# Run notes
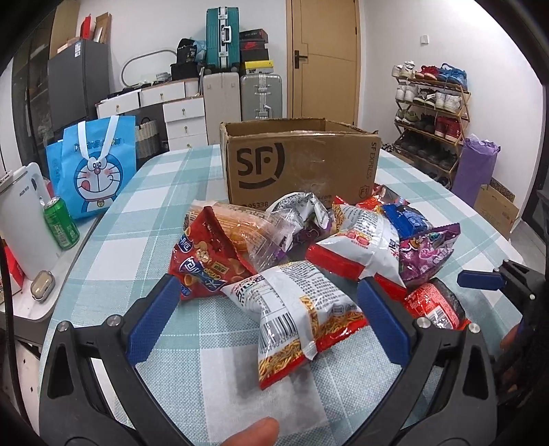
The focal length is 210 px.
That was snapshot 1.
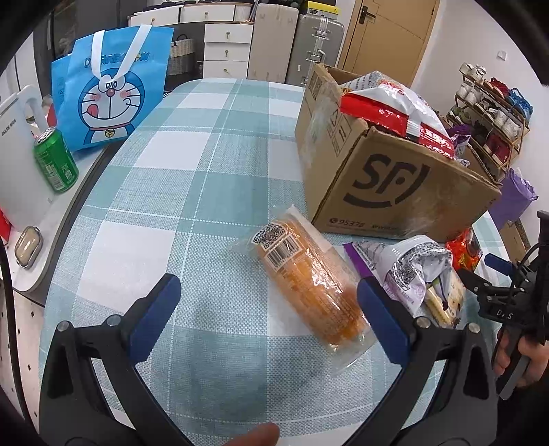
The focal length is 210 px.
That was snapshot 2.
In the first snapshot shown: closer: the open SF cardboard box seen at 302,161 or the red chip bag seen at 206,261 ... the red chip bag
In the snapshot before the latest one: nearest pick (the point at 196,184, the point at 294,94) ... the point at 196,184
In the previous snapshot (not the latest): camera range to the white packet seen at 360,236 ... 15 cm
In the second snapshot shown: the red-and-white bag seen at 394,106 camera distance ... 10 cm
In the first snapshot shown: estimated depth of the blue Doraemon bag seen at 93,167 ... 40 cm
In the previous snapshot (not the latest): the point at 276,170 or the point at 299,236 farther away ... the point at 276,170
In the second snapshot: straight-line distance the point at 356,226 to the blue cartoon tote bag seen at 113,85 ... 46 cm
